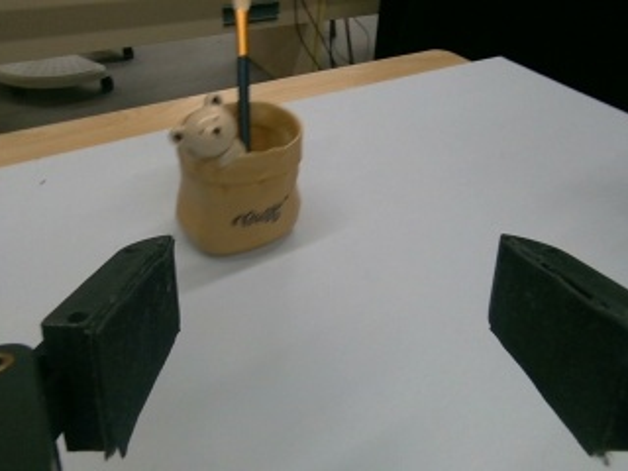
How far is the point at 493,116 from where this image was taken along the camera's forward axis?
47.3 cm

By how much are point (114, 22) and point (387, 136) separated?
46.48 inches

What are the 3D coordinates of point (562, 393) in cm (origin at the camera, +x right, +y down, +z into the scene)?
(4.6, 2.9, 8.0)

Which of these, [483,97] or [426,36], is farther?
[426,36]

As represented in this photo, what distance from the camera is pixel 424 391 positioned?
0.23 metres

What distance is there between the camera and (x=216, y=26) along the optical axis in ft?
4.59

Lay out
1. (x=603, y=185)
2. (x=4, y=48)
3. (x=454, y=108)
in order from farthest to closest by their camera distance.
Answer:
(x=4, y=48), (x=454, y=108), (x=603, y=185)

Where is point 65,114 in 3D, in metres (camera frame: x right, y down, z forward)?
(-0.937, -0.456, 1.550)

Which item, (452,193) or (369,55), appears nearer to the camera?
(452,193)

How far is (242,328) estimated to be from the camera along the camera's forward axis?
24.5 centimetres

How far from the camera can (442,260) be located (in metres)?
0.30

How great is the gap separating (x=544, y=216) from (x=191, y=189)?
27.4 cm

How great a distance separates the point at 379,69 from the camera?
597 mm

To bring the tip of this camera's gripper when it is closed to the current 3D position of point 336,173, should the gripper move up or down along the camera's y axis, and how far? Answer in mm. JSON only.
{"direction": "up", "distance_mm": 60}

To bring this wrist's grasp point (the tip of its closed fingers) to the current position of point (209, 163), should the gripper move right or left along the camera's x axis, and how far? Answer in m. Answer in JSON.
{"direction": "left", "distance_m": 0.062}

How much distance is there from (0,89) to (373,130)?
1.88m

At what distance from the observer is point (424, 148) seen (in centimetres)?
41.1

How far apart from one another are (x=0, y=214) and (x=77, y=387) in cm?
30.1

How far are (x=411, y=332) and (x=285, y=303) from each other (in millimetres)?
77

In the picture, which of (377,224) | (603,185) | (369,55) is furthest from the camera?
(369,55)

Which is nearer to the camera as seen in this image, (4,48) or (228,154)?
(228,154)

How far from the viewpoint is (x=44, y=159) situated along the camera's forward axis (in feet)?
1.13

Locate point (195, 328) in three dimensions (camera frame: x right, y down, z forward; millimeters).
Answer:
(-68, 54, 242)

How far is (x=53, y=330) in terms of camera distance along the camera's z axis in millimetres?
62

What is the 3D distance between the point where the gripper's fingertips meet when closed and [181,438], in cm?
13.8

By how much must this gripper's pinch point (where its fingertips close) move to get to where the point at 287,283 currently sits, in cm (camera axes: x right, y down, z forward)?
(-2.1, 2.3, 16.0)

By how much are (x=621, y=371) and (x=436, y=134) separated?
393 mm
